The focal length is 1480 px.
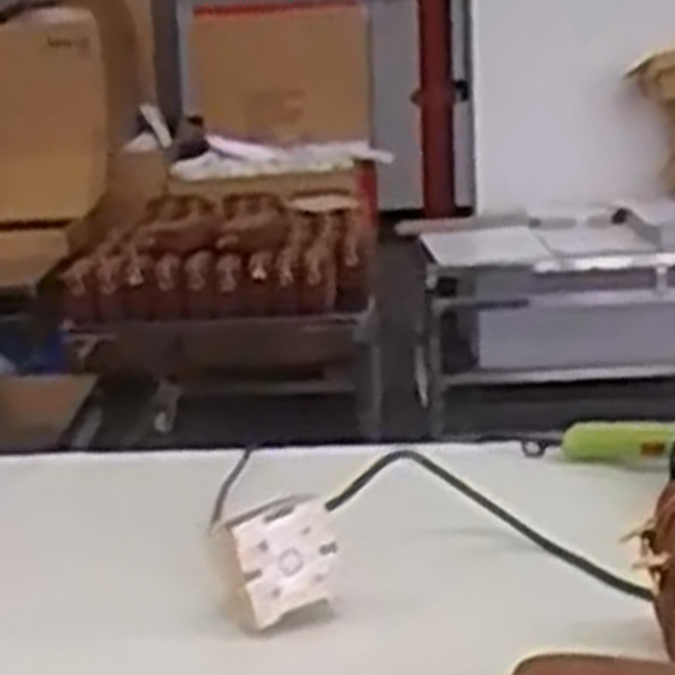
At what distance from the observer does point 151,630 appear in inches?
45.15

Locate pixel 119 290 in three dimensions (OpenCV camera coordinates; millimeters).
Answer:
(-437, -93, 2950)

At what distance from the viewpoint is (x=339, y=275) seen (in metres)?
2.871

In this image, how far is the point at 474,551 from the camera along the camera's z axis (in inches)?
45.29

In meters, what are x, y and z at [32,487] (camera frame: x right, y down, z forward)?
(-0.305, 0.151, 1.460)

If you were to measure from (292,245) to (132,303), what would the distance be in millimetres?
339

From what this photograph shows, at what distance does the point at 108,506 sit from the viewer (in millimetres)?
1388

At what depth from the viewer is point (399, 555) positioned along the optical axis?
3.747 feet

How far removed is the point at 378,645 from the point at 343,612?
6.9 centimetres

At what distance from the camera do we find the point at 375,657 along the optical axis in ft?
3.419

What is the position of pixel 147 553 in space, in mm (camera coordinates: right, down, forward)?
(-162, 184, 1243)

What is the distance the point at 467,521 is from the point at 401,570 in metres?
0.076

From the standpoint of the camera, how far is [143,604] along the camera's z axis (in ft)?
3.848

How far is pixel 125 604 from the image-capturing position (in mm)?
1177

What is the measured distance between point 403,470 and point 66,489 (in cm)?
43.2

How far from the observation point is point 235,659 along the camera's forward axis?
43.05 inches
